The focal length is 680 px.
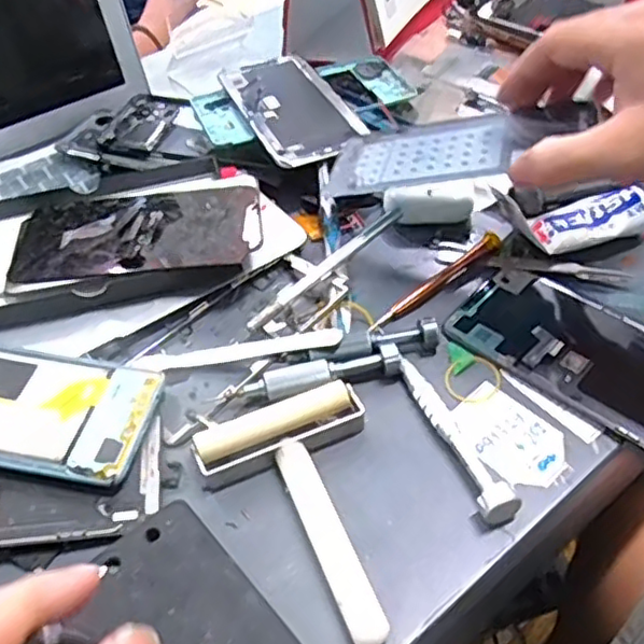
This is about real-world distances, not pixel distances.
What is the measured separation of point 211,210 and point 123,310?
0.270 feet

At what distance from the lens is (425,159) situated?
0.40 m

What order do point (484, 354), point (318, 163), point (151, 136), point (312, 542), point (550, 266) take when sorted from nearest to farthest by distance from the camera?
point (312, 542) → point (484, 354) → point (550, 266) → point (318, 163) → point (151, 136)

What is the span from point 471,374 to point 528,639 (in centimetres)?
42.0

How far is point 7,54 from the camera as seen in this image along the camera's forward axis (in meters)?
1.11

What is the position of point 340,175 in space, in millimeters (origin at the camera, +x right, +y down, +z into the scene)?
(12, -90, 417)

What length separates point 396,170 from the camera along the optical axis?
0.40 metres

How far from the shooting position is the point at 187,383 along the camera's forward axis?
0.38 meters

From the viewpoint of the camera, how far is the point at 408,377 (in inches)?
14.33

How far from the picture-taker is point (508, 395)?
14.12 inches

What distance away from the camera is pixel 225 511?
1.067 ft

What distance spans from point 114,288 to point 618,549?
1.571 feet

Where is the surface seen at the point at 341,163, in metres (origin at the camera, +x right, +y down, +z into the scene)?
(0.012, -0.099, 0.427)

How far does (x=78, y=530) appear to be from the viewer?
12.31 inches

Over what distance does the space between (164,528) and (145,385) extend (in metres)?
0.09

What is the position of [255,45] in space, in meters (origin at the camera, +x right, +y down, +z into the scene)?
(-0.062, -0.258, 0.638)

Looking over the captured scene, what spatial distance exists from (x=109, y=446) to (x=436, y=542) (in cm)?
16.2

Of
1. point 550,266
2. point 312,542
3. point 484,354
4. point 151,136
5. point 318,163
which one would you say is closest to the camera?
point 312,542

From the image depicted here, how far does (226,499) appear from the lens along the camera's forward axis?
1.082 feet

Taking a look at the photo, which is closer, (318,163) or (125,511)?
(125,511)

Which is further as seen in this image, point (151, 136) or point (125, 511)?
point (151, 136)

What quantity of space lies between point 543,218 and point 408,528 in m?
0.23

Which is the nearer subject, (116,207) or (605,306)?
(605,306)
